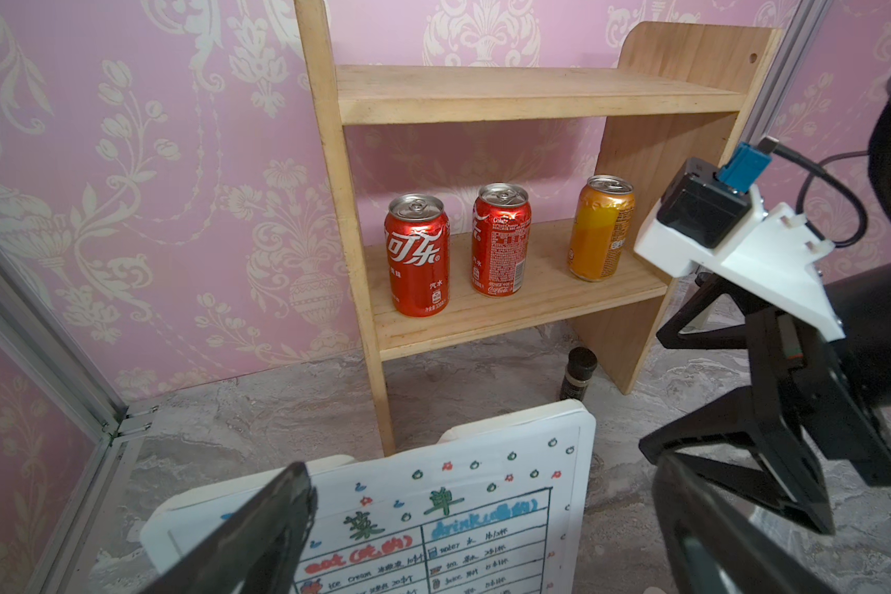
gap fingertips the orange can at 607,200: 355 mm.
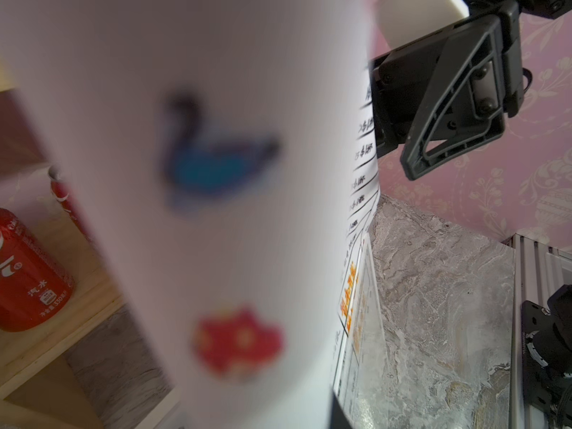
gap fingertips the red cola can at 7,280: 259 mm.
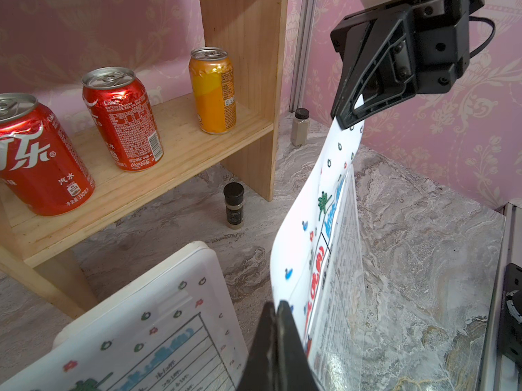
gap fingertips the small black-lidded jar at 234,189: 386 mm.
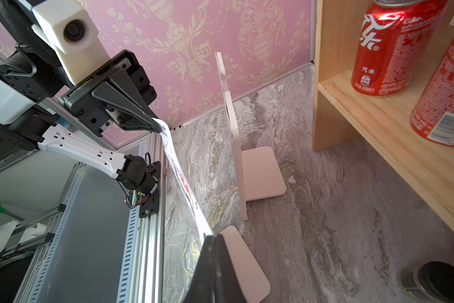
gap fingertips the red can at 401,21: 276 mm.
